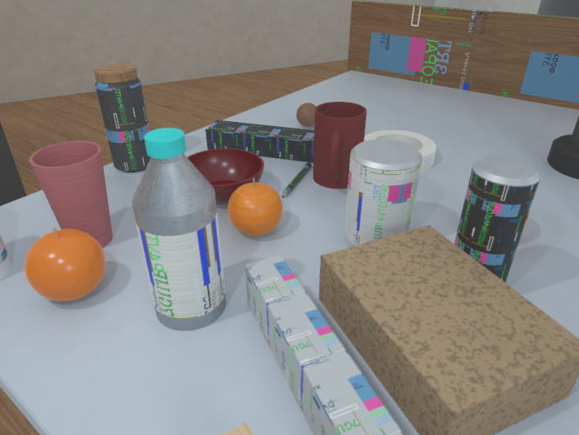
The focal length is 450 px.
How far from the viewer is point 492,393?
11.28 inches

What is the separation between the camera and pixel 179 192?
0.34 m

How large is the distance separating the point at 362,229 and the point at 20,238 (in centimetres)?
40.3

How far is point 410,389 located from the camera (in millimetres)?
317

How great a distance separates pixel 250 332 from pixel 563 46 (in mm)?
862

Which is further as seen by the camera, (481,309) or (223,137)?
(223,137)

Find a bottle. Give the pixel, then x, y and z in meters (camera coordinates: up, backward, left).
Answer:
(179, 235), at (-0.014, -0.350, 0.087)

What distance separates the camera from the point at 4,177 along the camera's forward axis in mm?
1504

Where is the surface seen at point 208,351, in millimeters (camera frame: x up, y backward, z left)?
(-115, -384, 70)

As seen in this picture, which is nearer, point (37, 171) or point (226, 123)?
point (37, 171)

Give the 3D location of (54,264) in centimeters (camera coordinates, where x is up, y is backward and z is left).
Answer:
(-4.2, -39.9, 21.1)

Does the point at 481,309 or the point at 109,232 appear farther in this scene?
the point at 109,232

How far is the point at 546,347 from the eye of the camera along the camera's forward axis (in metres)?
0.32

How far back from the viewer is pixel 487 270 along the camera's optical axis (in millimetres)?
392

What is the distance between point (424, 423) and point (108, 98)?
1.800 ft

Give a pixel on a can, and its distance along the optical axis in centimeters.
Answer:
(496, 211), 37.9 centimeters

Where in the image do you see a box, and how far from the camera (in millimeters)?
(448,337), 327 millimeters

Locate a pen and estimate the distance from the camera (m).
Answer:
(296, 180), 0.638 m

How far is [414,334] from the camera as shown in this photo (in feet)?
1.08

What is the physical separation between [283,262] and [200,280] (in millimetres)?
77

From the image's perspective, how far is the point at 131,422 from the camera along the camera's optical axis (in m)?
0.33
